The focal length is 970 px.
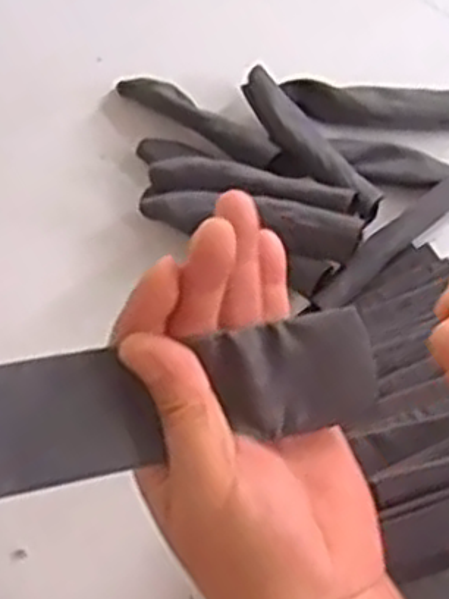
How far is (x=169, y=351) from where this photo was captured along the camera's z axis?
13.41 inches

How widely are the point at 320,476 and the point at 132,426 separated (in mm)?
71

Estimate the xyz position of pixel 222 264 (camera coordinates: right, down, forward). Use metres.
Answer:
(-0.001, -0.012, 0.331)

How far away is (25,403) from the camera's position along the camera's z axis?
13.48 inches

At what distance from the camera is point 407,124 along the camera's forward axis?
27.96 inches

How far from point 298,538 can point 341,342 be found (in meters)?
0.070

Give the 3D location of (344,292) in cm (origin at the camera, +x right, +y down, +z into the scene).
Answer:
(8.2, -0.5, 66.3)

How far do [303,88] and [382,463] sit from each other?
30.1cm

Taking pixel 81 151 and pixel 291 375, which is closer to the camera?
pixel 291 375

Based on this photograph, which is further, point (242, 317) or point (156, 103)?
point (156, 103)

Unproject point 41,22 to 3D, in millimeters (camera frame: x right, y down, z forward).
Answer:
(-151, -229, 800)

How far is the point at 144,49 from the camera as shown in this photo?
78.8 centimetres

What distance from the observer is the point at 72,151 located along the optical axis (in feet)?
2.483

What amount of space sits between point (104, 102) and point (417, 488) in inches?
15.94

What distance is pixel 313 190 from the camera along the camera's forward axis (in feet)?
2.175

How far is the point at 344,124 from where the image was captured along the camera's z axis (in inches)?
28.20

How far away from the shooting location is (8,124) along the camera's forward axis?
2.540 ft

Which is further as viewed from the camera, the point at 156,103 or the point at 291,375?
the point at 156,103

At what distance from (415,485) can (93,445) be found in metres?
0.232

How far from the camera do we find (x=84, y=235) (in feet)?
2.413

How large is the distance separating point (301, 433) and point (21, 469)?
101 mm
